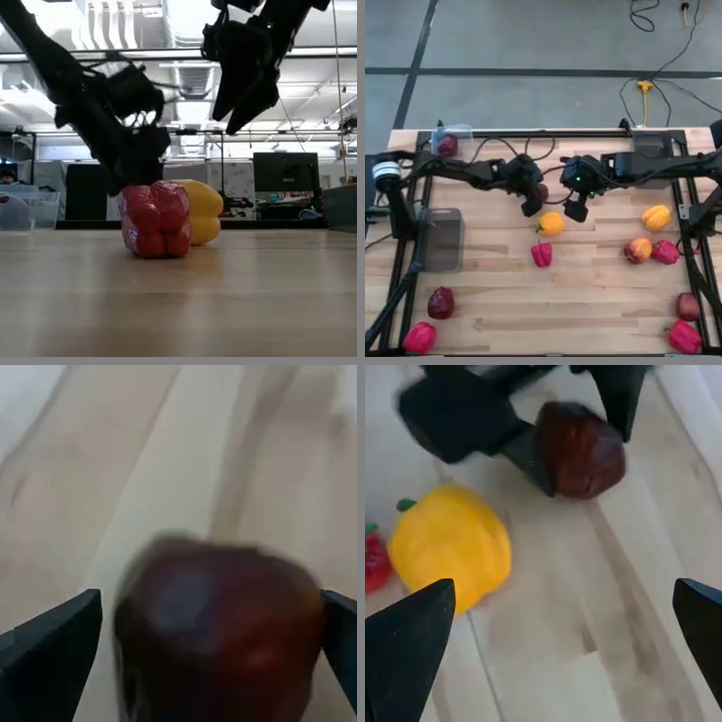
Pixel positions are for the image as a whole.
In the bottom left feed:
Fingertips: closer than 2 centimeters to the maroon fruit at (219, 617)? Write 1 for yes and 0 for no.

0

